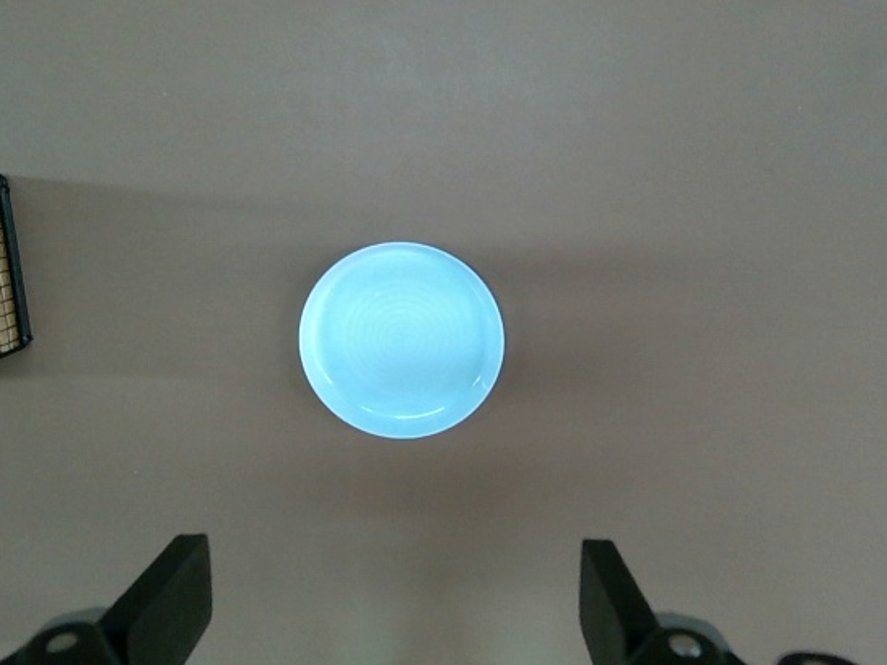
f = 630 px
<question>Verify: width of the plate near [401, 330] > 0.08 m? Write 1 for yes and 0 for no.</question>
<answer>1</answer>
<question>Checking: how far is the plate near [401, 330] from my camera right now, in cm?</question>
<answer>57.7</answer>
